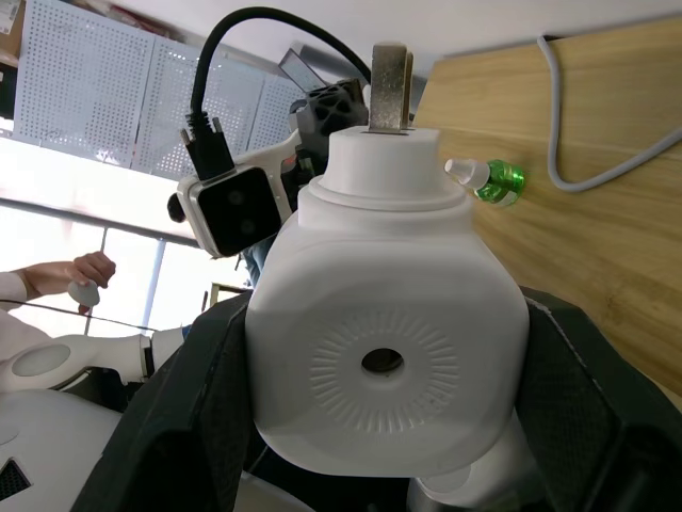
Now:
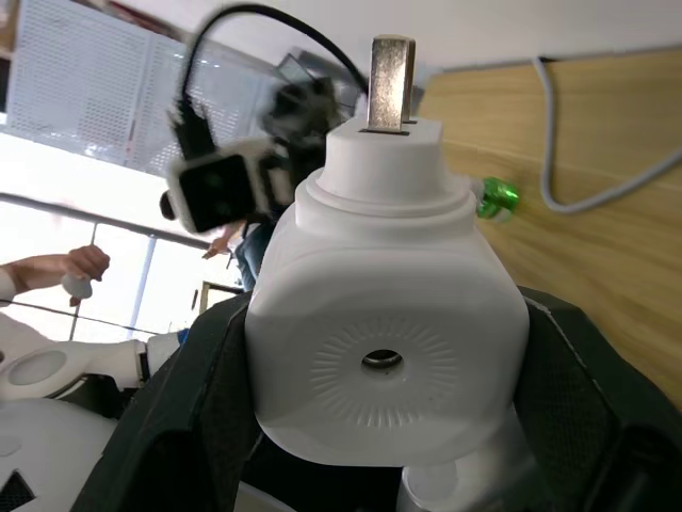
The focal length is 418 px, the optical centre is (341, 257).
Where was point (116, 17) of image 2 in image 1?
[119, 21]
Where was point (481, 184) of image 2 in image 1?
[486, 167]
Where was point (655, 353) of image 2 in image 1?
[672, 330]
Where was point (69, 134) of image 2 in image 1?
[76, 139]
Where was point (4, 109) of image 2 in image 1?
[12, 116]
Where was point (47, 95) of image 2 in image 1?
[53, 100]
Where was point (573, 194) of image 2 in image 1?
[582, 172]
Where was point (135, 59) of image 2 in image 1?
[139, 61]
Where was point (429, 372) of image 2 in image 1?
moved
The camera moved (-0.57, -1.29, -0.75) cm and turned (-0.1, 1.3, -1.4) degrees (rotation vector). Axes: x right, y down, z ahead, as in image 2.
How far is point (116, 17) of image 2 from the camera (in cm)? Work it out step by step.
In image 1: (119, 21)
Lens distortion: small
Corrected for the turn = (119, 21) rotated by (0.1, -1.3, 1.4) degrees = (112, 12)
Shift in y = 12 - 17 = -5 px, too small to triangulate
Depth by eye: about 115.9 cm
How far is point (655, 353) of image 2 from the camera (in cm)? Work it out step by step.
In image 1: (672, 330)
Lens distortion: small
Corrected for the turn = (672, 330) rotated by (0.1, -1.3, 1.4) degrees = (655, 336)
Shift in y = 336 - 353 = -17 px
Pixels from centre = 336 - 257 = 79 px
Depth = (focal length * move down - pixels from centre * move ahead) / shift = (418 * (-1.29) - 79 * (-0.75)) / (-17) = (-539.22 - (-59.25)) / (-17) = -479.97 / (-17) = 28.2 cm
